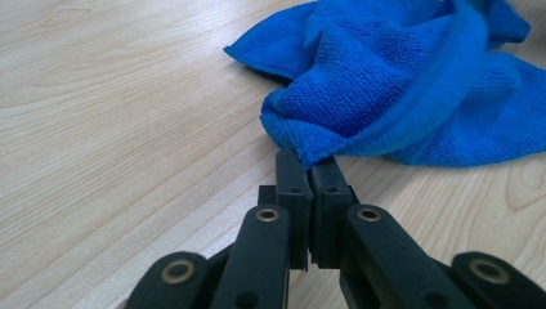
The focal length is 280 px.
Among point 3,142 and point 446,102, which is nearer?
point 446,102

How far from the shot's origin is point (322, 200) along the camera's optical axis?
7.7 centimetres

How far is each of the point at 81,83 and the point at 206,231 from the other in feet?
0.395

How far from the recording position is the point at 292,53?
17.0 centimetres

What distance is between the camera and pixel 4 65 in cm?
16.8

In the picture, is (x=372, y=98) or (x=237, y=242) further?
(x=372, y=98)

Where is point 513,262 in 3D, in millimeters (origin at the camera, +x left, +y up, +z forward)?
(-113, -51, 131)

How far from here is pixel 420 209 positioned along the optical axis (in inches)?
5.54

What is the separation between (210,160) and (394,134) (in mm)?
90

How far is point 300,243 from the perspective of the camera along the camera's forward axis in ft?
0.256

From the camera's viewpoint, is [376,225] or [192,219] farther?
[192,219]

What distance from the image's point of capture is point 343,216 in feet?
0.246

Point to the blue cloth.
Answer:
[412,83]

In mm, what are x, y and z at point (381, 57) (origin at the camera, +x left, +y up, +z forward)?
(-52, 47, 133)

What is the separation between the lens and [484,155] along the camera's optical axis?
0.504 feet

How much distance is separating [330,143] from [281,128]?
26mm

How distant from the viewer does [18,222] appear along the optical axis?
0.404ft

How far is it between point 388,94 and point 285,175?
55 millimetres
